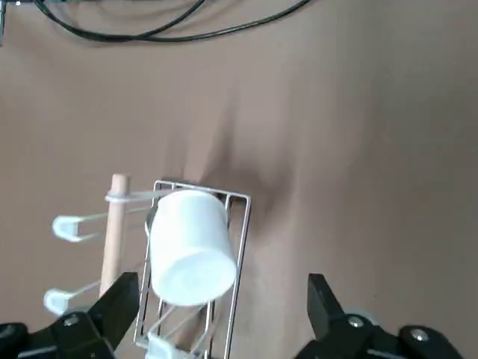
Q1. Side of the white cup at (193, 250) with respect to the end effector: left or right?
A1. Left

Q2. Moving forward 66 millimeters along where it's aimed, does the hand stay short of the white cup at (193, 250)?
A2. No

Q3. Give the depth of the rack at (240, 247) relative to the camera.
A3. 363 millimeters

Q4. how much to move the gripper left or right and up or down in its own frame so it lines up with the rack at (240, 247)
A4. 5 millimeters right; 56 millimeters down

